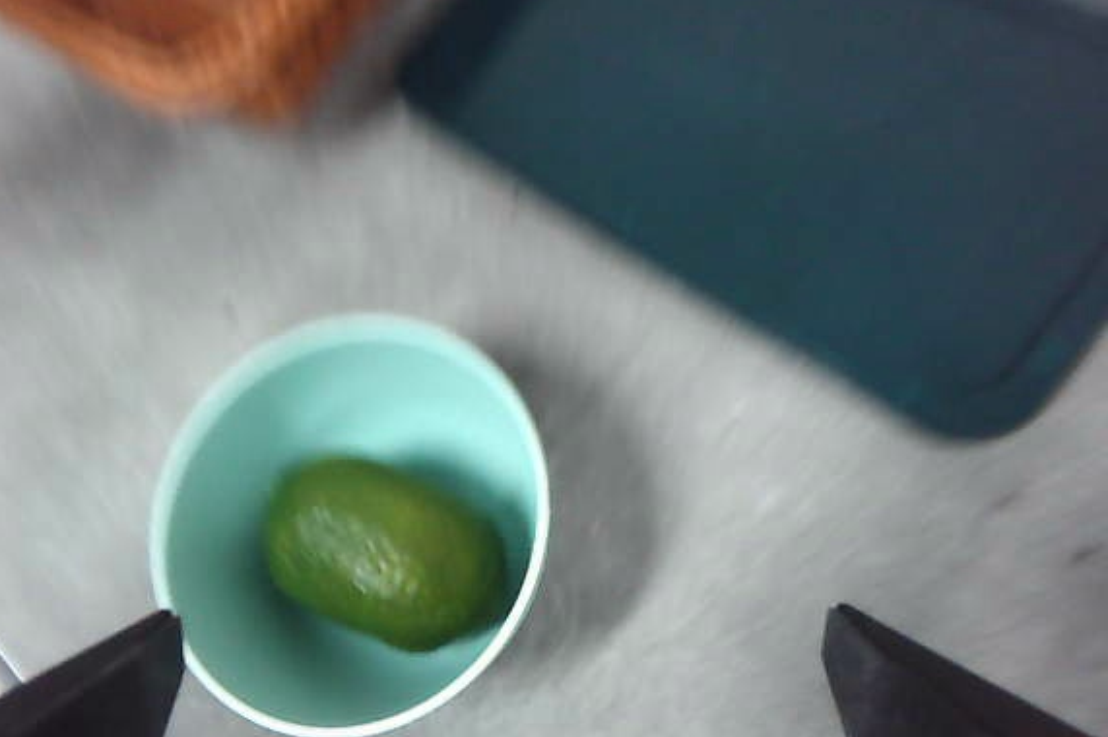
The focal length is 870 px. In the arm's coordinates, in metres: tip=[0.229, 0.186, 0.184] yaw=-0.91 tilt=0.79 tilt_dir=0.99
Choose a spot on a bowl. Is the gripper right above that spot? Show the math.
Bowl: at (187, 468)
Where the gripper would land: (660, 706)
Error right in the image ≈ -0.129 m
Error up in the image ≈ 0.064 m
Image right, in the arm's axes = (cos(yaw), sin(yaw)) = (cos(-0.91), sin(-0.91)) = (0.614, -0.790)
Image up, in the arm's axes = (-sin(yaw), cos(yaw)) = (0.790, 0.614)
Move = error right * image right + error up * image up = -0.129 * (0.614, -0.790) + 0.064 * (0.790, 0.614) = (-0.029, 0.141) m
Goal = tip + move = (0.229, 0.186) + (-0.029, 0.141) = (0.200, 0.327) m
Distance to move = sqrt((-0.029)^2 + 0.141^2) = 0.144 m
Lined up (within 0.02 m)? 0.144 >= 0.02, so no
